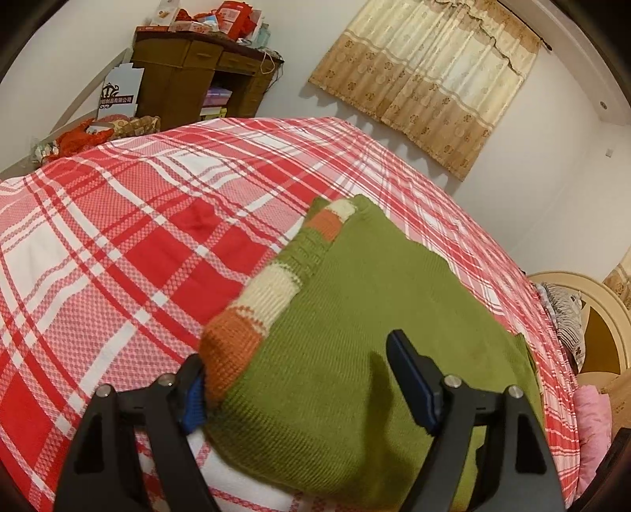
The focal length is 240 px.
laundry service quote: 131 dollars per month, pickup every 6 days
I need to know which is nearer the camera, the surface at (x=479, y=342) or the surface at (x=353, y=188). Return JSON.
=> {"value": "surface at (x=479, y=342)"}
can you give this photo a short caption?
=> green knit garment on a plaid bedspread
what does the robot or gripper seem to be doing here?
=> handling or folding a garment
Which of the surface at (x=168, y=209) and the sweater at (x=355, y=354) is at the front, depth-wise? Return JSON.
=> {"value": "sweater at (x=355, y=354)"}
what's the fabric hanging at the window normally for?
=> blocking light and giving privacy
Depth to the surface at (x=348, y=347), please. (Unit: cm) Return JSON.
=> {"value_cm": 11.3}
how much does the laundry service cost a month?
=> it costs 131 dollars a month.
